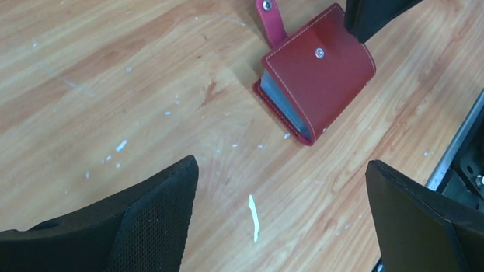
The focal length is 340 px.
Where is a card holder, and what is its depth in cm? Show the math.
Pixel: (320, 68)
Edge pixels: (255, 2), (347, 104)
Size in pixels = √((347 - 255)² + (104 - 2)²) = 137 px
True size ≈ 11.6 cm
Depth = focal length × true size / size in pixels = 340 × 11.6 / 137 = 28.8 cm
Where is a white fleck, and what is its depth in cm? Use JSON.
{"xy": [252, 201], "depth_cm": 25.5}
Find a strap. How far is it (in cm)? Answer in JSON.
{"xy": [265, 1], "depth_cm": 27.8}
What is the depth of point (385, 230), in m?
0.12
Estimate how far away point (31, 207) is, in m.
0.19
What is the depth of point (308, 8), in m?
0.33
